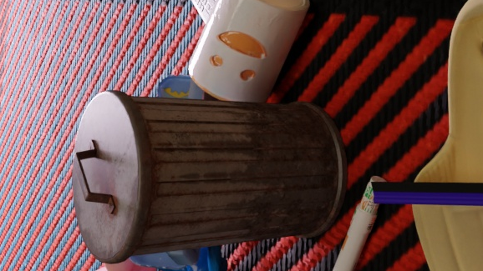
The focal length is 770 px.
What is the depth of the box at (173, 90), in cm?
75.6
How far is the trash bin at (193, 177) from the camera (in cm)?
63.2
